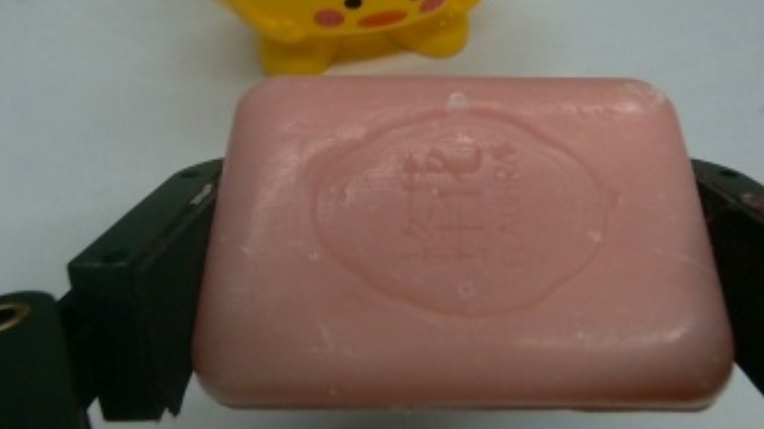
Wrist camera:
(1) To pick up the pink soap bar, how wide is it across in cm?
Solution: Looks like 4.8 centimeters.
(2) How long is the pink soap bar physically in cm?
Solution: Somewhere around 7.3 centimeters.
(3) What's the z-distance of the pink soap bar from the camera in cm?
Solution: Roughly 7.0 centimeters.
